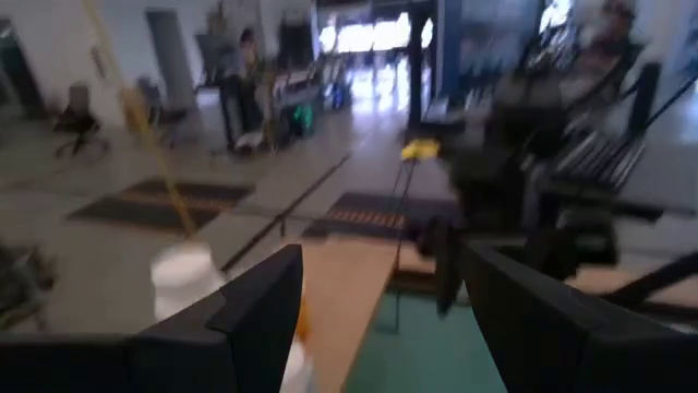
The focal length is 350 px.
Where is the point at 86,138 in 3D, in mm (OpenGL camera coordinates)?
(-3644, 848, -4797)

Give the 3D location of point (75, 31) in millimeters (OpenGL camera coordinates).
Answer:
(-3540, 2160, -4475)

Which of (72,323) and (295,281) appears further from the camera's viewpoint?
(72,323)

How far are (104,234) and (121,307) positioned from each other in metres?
1.07

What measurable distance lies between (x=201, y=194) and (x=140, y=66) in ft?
8.38

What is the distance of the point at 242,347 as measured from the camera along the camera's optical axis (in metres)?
0.06

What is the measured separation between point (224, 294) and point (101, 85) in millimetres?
5980

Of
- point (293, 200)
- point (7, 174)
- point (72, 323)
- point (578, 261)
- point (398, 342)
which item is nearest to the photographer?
point (578, 261)

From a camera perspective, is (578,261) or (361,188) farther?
(361,188)

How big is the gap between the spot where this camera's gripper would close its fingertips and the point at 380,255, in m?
0.43

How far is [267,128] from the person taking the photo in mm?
4431

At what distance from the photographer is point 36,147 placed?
17.165ft

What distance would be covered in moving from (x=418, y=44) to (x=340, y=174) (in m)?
2.49

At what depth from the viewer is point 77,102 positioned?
15.211 ft

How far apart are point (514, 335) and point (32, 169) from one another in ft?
19.49

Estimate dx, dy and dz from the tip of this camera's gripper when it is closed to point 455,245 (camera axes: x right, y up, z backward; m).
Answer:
(0.088, -0.024, -0.228)

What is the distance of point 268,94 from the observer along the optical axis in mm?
4446

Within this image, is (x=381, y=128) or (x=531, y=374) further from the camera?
(x=381, y=128)

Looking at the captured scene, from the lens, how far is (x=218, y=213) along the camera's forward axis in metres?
2.93

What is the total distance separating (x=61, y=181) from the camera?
392.6cm

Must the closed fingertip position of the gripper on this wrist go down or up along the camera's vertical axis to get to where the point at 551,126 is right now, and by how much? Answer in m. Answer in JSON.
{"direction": "up", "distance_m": 0.086}

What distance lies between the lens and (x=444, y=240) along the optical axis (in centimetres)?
33.8

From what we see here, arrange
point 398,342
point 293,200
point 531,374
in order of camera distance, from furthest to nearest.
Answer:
1. point 293,200
2. point 398,342
3. point 531,374

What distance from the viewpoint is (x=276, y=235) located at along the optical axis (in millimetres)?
2530

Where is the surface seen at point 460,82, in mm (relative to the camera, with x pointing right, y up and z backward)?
(337, 364, -1093)

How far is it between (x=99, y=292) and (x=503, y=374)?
2572 millimetres

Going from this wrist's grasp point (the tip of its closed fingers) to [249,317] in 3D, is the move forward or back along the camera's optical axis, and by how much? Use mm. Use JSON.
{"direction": "back", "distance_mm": 43}
